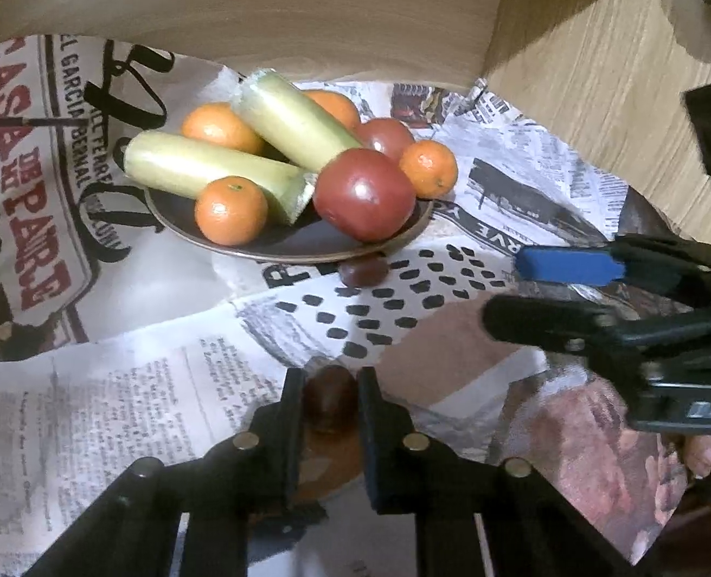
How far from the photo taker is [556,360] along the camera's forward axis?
154 mm

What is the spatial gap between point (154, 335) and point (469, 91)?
508 millimetres

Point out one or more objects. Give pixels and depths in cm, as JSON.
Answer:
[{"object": "newspaper-covered counter", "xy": [126, 404], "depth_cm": 10.6}, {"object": "small dark brown fruit", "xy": [329, 397], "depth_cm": 11.0}]

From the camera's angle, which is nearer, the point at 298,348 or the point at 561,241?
the point at 298,348

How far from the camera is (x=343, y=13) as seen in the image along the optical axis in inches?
10.91

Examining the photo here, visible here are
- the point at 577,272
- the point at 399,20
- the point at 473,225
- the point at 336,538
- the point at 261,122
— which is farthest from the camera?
the point at 399,20

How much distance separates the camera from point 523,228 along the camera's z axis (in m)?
0.25

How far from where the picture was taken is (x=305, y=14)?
0.26 metres

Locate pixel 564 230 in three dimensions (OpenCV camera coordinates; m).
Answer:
(0.191, -0.053, 0.257)

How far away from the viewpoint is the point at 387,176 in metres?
0.15

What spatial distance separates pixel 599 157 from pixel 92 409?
0.49 m

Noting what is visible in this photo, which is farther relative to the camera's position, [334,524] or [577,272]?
[577,272]

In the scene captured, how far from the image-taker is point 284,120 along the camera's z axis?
16.5 centimetres

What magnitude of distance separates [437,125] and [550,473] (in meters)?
0.39

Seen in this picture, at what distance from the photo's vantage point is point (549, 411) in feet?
0.44

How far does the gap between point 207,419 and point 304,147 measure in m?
0.14

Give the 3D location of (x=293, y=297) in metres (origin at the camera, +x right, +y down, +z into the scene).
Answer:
(-0.031, 0.005, 0.163)

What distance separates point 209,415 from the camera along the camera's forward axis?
0.11 m
